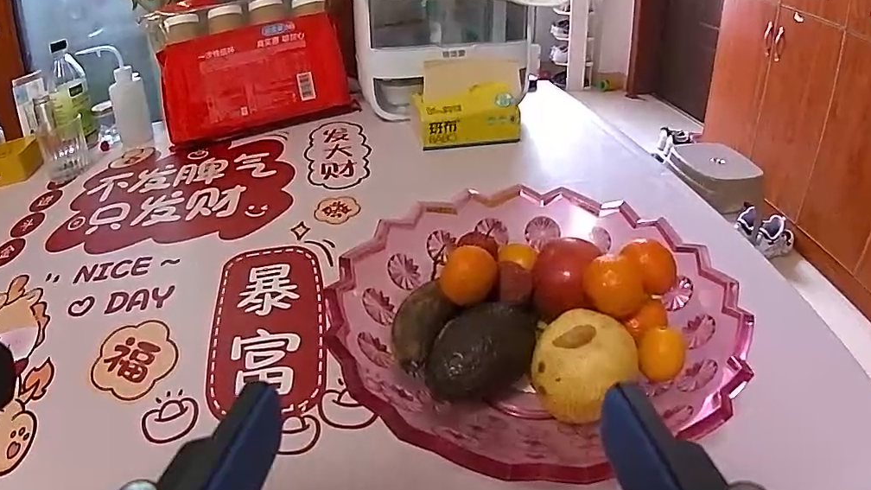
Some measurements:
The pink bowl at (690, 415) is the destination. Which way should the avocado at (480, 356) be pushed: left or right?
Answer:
Right.
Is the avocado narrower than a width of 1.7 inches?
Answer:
No.
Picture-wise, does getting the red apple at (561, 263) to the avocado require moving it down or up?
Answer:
Down.
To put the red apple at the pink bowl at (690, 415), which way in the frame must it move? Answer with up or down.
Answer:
Down.
